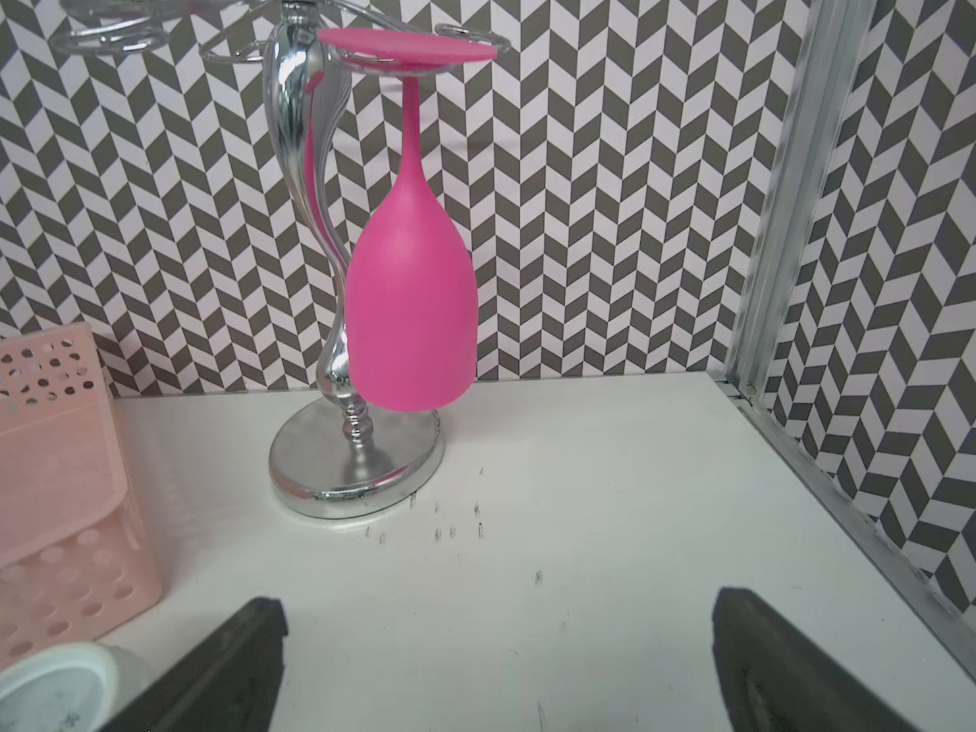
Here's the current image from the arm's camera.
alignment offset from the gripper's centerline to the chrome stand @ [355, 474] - 90 millimeters left / 139 millimeters down
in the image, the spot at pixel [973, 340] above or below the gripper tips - above
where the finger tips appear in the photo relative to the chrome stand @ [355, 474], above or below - below
